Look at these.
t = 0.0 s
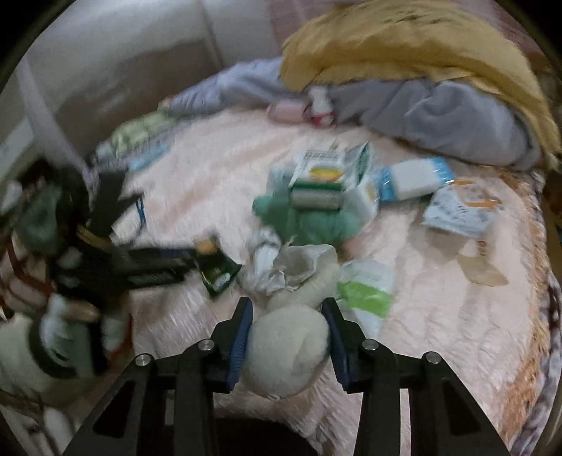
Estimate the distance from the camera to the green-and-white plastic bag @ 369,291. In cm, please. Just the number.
16.0
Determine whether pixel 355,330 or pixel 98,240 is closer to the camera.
pixel 355,330
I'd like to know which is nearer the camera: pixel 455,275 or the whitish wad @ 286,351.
whitish wad @ 286,351
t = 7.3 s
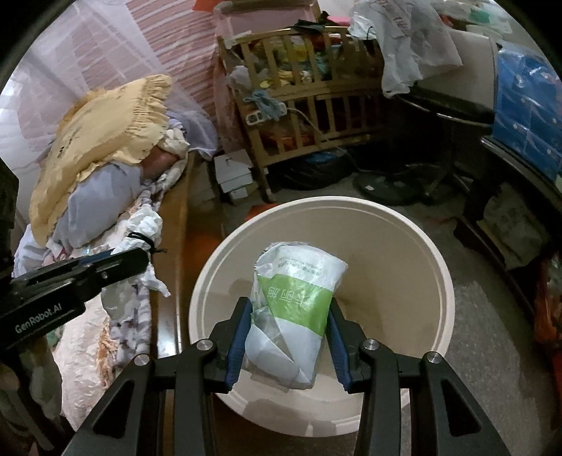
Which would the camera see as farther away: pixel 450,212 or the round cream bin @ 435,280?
pixel 450,212
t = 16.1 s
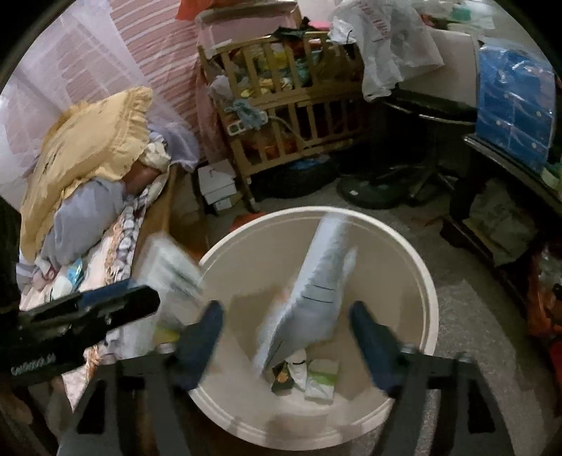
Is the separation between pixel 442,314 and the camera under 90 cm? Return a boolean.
true
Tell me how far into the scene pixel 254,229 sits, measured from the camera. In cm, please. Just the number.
28.2
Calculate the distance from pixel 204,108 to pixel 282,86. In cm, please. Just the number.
68.8
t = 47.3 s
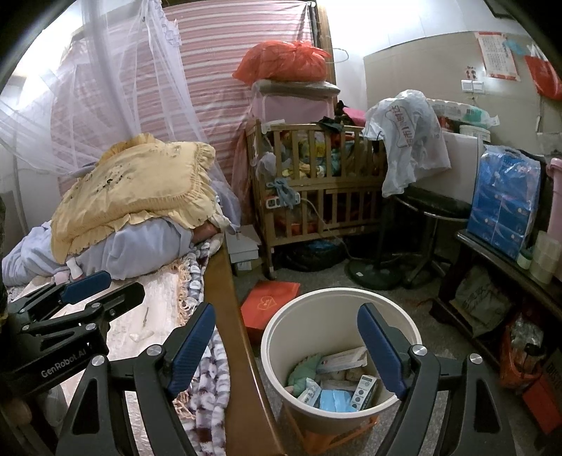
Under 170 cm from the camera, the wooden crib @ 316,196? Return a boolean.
true
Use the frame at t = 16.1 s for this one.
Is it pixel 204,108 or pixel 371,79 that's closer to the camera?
pixel 371,79
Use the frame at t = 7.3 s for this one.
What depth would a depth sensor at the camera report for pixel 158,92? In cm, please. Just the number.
44.7
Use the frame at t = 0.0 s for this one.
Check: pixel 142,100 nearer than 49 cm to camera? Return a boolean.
false
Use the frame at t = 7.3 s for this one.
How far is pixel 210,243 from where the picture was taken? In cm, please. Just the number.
45.2
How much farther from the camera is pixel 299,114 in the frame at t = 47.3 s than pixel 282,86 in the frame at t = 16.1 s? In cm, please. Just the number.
39.9
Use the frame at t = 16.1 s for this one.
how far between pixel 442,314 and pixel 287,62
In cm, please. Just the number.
111.5
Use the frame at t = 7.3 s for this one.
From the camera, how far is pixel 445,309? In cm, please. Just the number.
14.6
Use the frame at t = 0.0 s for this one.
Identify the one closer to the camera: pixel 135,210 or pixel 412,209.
pixel 412,209
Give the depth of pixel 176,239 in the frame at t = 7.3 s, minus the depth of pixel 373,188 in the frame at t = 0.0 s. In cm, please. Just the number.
6.5
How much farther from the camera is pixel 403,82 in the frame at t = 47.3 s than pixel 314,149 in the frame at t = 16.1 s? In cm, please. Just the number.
18.6
